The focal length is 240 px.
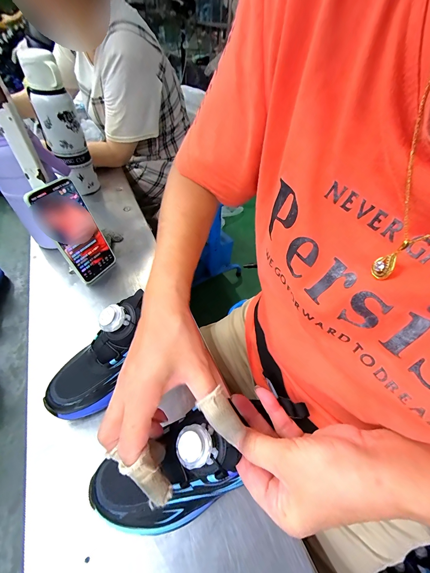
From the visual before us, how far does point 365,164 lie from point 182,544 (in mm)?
349

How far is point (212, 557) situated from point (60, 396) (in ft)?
0.721

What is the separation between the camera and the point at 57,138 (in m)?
0.518

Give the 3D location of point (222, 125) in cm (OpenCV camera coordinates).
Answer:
(0.6, -14.3, 21.7)

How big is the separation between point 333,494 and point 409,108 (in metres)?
0.208

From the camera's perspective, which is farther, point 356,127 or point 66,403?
point 66,403

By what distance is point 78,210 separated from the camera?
0.395 metres

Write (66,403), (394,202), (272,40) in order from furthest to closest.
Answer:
(66,403)
(272,40)
(394,202)

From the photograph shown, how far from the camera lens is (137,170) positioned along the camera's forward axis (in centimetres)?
83.3

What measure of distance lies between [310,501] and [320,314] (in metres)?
0.118

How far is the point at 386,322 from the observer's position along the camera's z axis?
0.140 metres

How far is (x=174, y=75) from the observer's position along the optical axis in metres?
0.688

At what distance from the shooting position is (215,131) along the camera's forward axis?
0.225m

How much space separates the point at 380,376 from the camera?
0.153 m

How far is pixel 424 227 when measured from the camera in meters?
0.119

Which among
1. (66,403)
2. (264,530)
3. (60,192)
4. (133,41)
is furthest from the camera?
(133,41)

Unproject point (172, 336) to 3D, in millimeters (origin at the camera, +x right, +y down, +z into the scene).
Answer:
(-34, 40, 194)

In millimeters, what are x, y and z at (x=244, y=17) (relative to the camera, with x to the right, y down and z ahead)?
(20, -181, 164)

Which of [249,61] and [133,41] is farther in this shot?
[133,41]

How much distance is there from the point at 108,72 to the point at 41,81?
0.507 ft

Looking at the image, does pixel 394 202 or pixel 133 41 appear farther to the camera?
pixel 133 41

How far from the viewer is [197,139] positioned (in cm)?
24.9

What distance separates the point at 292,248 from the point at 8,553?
0.388 metres
